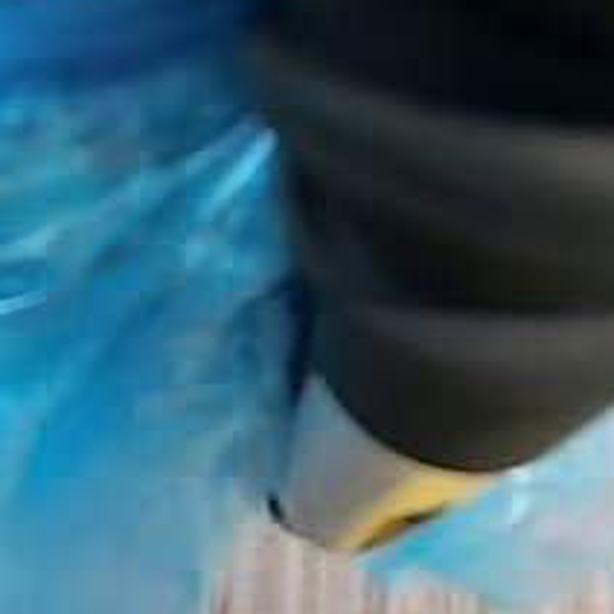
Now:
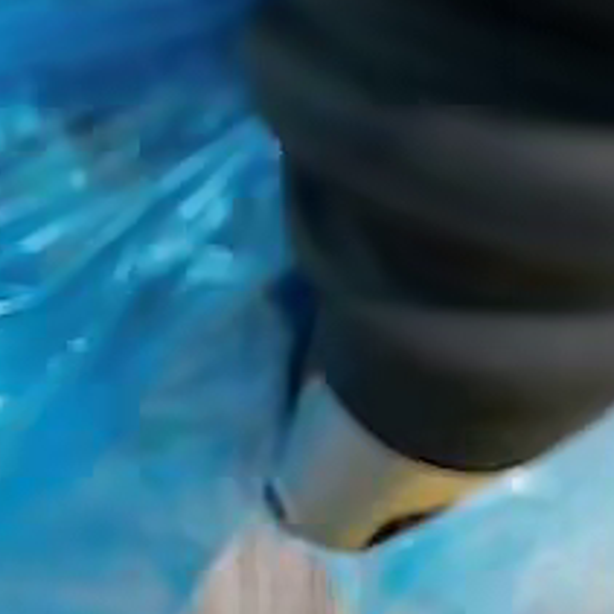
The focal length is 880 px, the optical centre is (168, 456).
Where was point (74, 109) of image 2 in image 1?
moved
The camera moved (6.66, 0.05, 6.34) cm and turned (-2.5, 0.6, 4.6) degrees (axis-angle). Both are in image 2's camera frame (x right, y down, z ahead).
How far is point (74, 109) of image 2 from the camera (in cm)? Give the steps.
In image 1: it moved, so can't triangulate
Estimated depth ≈ 7.8 cm
